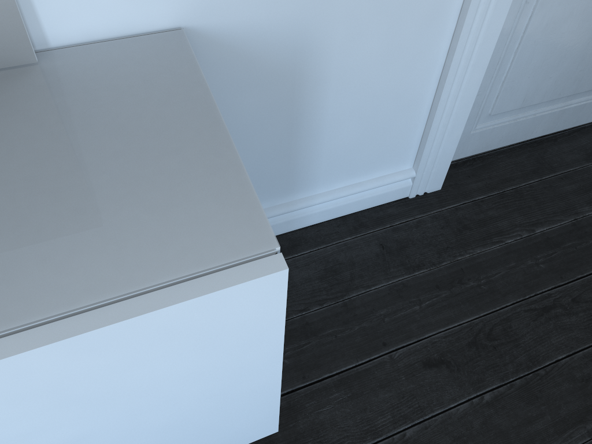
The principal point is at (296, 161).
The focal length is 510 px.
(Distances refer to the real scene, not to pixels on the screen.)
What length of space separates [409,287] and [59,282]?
879cm

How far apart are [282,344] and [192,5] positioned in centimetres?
61

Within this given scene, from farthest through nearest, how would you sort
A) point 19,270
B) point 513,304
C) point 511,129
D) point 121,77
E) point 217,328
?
point 121,77, point 19,270, point 511,129, point 513,304, point 217,328

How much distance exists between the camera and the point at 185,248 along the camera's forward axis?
9962mm

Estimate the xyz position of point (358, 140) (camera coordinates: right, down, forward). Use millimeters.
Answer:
(171, -56, 1391)

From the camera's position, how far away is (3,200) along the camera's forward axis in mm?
8561

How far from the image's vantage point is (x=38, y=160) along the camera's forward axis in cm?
896

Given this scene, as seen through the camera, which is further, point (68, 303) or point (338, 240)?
point (68, 303)

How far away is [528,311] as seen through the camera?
1385 millimetres

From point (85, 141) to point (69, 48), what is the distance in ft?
5.61

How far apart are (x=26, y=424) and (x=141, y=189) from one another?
9625mm

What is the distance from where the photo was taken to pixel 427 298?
1.40 metres

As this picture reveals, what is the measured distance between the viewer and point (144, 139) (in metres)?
9.99

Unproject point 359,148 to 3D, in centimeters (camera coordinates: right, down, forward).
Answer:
(18, -3, 142)

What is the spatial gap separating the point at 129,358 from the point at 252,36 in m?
0.66

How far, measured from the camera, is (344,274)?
1.44 m

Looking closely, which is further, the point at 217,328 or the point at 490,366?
the point at 490,366

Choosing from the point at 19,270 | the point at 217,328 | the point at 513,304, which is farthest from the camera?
the point at 19,270

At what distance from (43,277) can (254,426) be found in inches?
353

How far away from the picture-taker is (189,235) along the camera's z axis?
1005 centimetres

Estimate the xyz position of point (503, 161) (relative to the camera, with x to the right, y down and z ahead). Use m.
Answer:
(0.73, 0.00, 1.79)

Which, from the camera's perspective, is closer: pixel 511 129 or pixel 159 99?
pixel 511 129

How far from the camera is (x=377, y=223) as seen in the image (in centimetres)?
157
